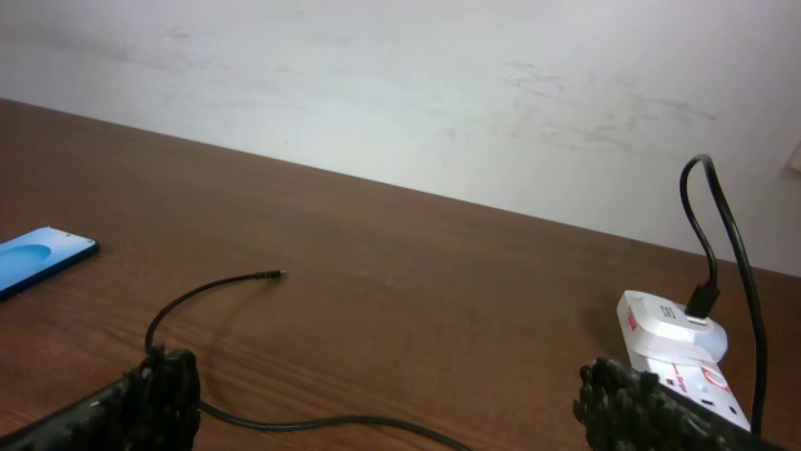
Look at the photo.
**For the phone, what's the left/right correction for the gripper?**
left: 33.6 cm

**How far past the fingertips, in the pointing direction, is the phone?**
~26.6 cm

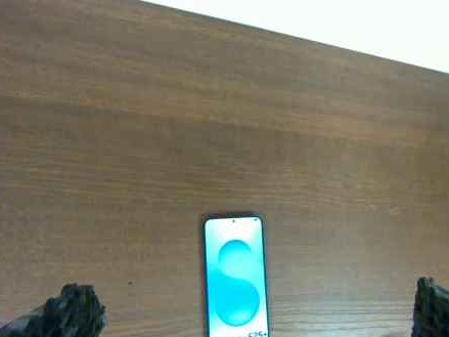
**For the phone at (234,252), what's the left/right correction for the gripper?**
left: 3.0 cm

**How far past the fingertips, in the pointing direction, is the phone?**
~26.0 cm

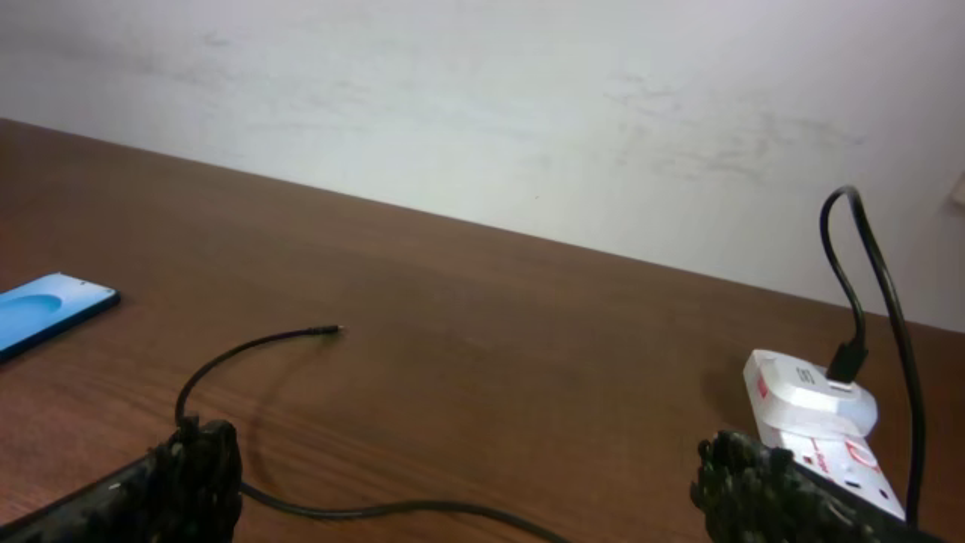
**For the phone, what's the left/right correction for the gripper?**
left: 33.6 cm

**How far past the fingertips, in the pointing direction, is the phone?**
~26.6 cm

